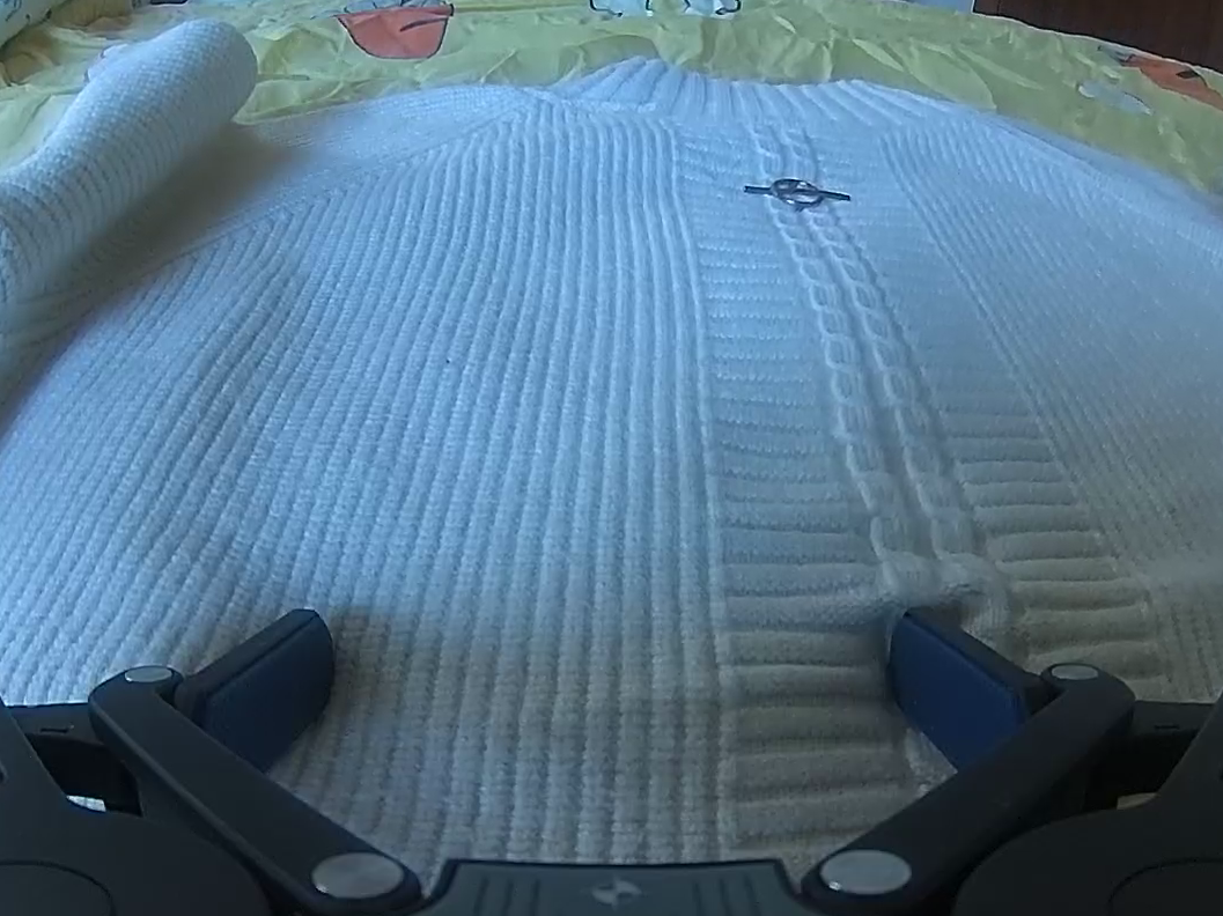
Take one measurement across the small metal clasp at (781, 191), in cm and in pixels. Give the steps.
Physical size ≈ 3.1 cm
Opposite edges: (748, 185), (834, 202)
Apparent size = √((834 - 748)² + (202 - 185)²) = 88 px
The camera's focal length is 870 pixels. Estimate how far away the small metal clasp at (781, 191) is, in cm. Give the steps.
Depth = focal length · physical size / apparent size = 870 · 3.1 / 88 = 30.6 cm
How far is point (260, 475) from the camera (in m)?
0.17
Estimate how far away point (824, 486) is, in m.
0.18
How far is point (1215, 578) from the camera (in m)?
0.16
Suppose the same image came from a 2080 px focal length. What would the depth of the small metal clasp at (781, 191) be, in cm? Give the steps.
Depth = focal length · physical size / apparent size = 2080 · 3.1 / 88 = 73.3 cm
